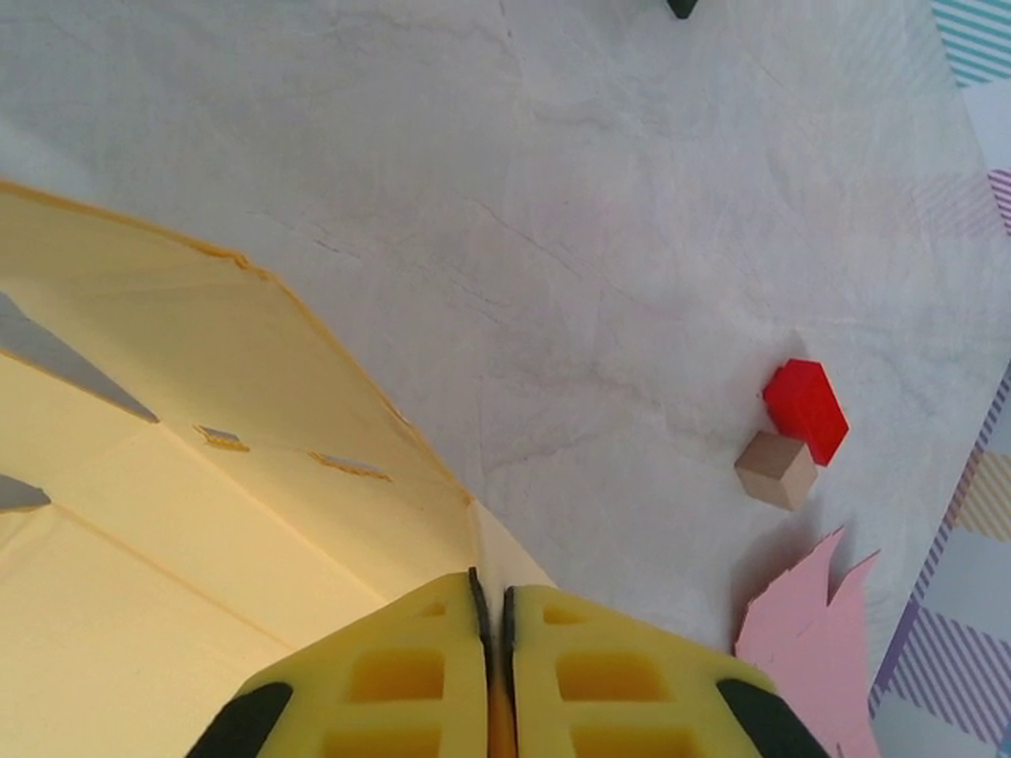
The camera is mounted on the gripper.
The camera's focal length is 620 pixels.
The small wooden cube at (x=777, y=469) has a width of 1.6 inches.
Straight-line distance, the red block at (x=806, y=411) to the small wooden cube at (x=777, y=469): 1.6 inches.
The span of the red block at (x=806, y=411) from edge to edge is 1.5 inches.
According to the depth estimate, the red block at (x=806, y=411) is 14.1 inches from the camera.
